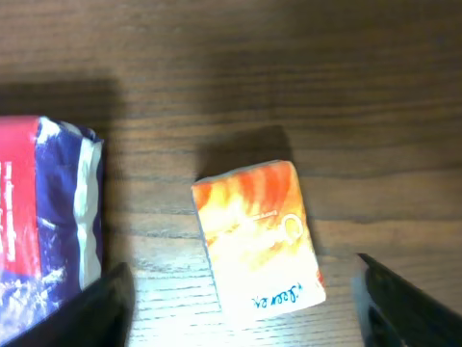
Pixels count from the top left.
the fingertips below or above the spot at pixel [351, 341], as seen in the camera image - above
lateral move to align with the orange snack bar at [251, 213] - right 0.3 in
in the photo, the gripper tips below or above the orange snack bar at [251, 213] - below
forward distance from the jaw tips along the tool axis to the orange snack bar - 1.9 in
